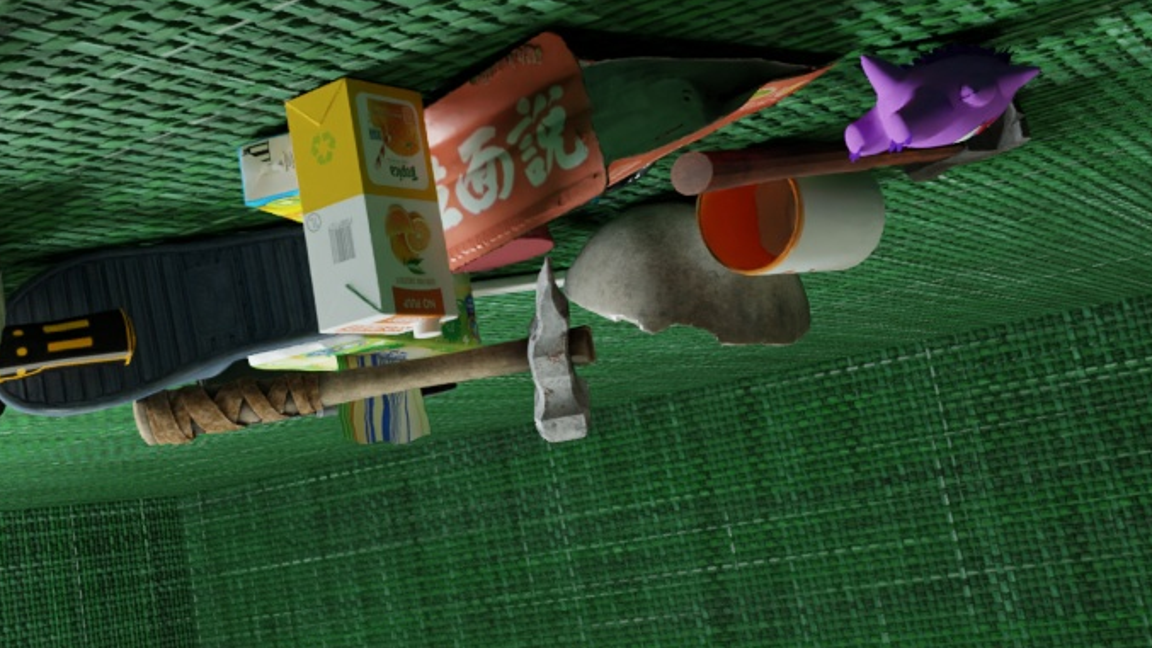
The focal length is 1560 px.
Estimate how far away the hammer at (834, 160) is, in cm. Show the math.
Edges: (672, 187), (1026, 133)
Actual size across the line of sight ≈ 22.3 cm
Size in pixels = √((1026 − 672)² + (187 − 133)²) = 358 px
Distance from the camera = focal length × actual size / size in pixels = 1560 × 22.3 / 358 = 97.2 cm
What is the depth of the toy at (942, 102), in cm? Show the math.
Edges: (849, 155), (1038, 69)
Actual size across the line of sight ≈ 11.3 cm
Size in pixels = √((1038 − 849)² + (155 − 69)²) = 208 px
Distance from the camera = focal length × actual size / size in pixels = 1560 × 11.3 / 208 = 84.8 cm
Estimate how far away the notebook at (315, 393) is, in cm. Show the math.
Edges: (169, 405), (465, 380)
Actual size across the line of sight ≈ 25.3 cm
Size in pixels = √((465 − 169)² + (405 − 380)²) = 297 px
Distance from the camera = focal length × actual size / size in pixels = 1560 × 25.3 / 297 = 132.9 cm
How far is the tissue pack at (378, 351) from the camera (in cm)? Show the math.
Edges: (249, 365), (471, 279)
Actual size across the line of sight ≈ 17.9 cm
Size in pixels = √((471 − 249)² + (365 − 279)²) = 238 px
Distance from the camera = focal length × actual size / size in pixels = 1560 × 17.9 / 238 = 117.3 cm
